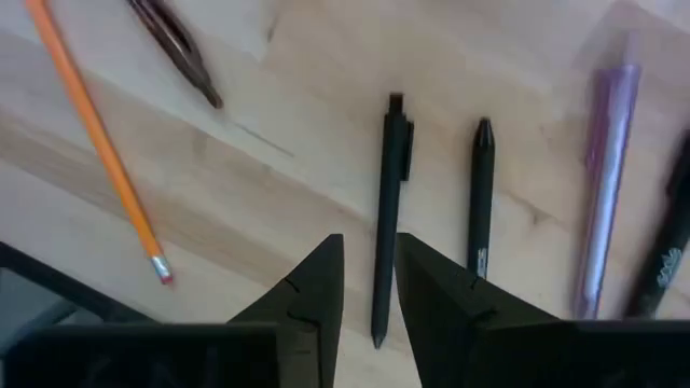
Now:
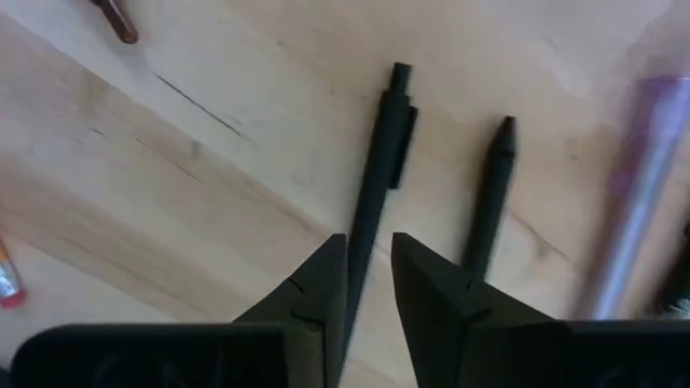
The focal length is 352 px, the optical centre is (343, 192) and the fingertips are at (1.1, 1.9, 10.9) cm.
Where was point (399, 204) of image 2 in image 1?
[411, 191]
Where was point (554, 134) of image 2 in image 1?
[529, 125]
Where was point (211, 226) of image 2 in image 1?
[283, 222]
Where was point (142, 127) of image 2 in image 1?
[232, 160]
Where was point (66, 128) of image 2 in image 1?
[187, 167]
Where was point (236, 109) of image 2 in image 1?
[288, 139]
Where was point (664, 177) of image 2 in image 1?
[626, 145]
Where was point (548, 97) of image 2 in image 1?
[517, 99]
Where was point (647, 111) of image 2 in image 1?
[605, 95]
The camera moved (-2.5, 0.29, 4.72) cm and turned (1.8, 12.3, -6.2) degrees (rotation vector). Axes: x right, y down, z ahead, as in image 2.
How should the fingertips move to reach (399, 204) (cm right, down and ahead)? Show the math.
In image 1: (411, 191)
Lens distortion: small
Corrected for the turn = (411, 191) rotated by (-1.8, -12.3, 6.2) degrees = (334, 205)
Shift in x = 334 − 399 = -65 px
Pixels from centre = 334 − 343 = -9 px
Depth = (focal length × move right − pixels from centre × move ahead) ÷ shift = (352 × (-2.5) − (-9) × 4.72) ÷ (-65) = (-880 − (-42.48)) ÷ (-65) = -837.52 ÷ (-65) = 12.9 cm
Right of the camera = (x − centre x) × depth ÷ focal length = (399 − 343) × 12.9 ÷ 352 = 2.1 cm
Down from the camera = (y − centre y) × depth ÷ focal length = (204 − 192) × 12.9 ÷ 352 = 0.4 cm
Offset = (right, down, depth) − fingertips = (2.1, 0.4, 12.9) − (1.1, 1.9, 10.9) = (1.0, -1.5, 2.0) cm
Between the fingers? no
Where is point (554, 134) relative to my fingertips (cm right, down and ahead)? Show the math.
In image 1: (529, 125)
Lens distortion: small
Corrected for the turn = (529, 125) rotated by (-1.8, -12.3, 6.2) degrees = (445, 156)
Shift in x = 445 − 554 = -109 px
Pixels from centre = 445 − 343 = 102 px
Depth = (focal length × move right − pixels from centre × move ahead) ÷ shift = (352 × (-2.5) − 102 × 4.72) ÷ (-109) = (-880 − 481.44) ÷ (-109) = -1361.44 ÷ (-109) = 12.5 cm
Right of the camera = (x − centre x) × depth ÷ focal length = (554 − 343) × 12.5 ÷ 352 = 7.5 cm
Down from the camera = (y − centre y) × depth ÷ focal length = (134 − 192) × 12.5 ÷ 352 = -2.1 cm
Offset = (right, down, depth) − fingertips = (7.5, -2.1, 12.5) − (1.1, 1.9, 10.9) = (6.4, -4.0, 1.6) cm
Between the fingers? no
